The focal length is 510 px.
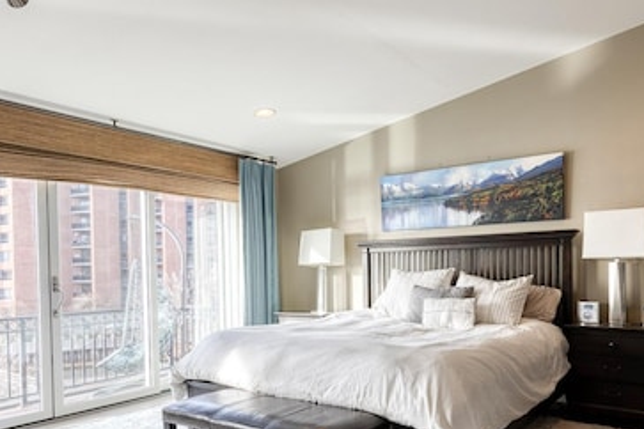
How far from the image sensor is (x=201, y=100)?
4.36 m

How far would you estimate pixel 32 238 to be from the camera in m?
4.19

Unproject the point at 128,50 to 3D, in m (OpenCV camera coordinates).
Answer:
(-1.21, -1.01, 3.54)

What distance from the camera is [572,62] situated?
417cm

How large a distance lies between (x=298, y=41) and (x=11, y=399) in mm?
3532

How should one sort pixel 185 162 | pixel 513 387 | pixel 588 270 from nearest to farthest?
pixel 513 387, pixel 588 270, pixel 185 162

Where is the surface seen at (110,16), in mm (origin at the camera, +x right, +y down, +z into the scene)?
(-1166, -1085, 3165)

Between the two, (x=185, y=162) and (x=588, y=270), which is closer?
(x=588, y=270)

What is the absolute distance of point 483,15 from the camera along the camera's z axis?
348 cm

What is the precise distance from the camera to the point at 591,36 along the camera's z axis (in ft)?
12.9

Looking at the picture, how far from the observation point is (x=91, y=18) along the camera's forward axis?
316cm

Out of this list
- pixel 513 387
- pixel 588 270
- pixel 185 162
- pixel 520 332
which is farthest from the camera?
pixel 185 162

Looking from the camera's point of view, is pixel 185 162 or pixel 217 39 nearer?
pixel 217 39

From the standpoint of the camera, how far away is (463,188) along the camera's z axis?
4.66 m

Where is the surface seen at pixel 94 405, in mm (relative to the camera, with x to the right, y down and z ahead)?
(-1910, 1636, 4350)

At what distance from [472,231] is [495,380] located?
2240 millimetres

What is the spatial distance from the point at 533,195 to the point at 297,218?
2713 millimetres

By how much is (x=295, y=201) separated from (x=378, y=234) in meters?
1.20

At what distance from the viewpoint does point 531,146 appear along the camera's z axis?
4.33 meters

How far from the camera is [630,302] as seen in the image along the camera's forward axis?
3682 mm

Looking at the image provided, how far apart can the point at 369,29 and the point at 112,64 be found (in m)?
1.73

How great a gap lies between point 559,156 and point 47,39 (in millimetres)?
3678

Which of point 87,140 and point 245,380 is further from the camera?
point 87,140
